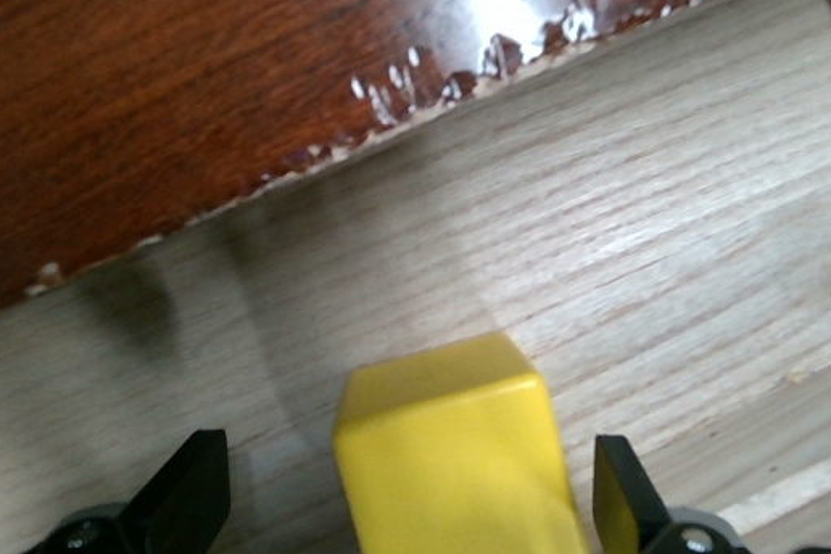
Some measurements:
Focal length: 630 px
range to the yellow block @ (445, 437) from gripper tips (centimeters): 2.9
